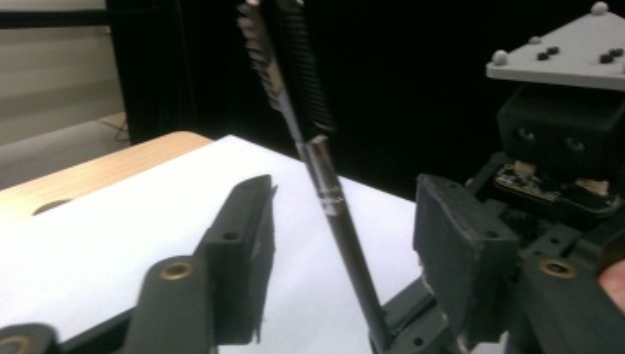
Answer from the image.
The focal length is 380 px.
The camera sees the surface at column 31, row 308 at a depth of 0.26 m.
Comparing how far the surface at column 228, row 159 and the surface at column 454, row 225 are from the camera, the nearer is the surface at column 454, row 225.
From where the picture was taken, the surface at column 228, row 107 is about 1.36 m away.
The surface at column 368, row 132 has a depth from the camera of 1.10 m.
Depth-wise, of the surface at column 199, row 102 and the surface at column 584, row 147, the nearer is the surface at column 584, row 147.
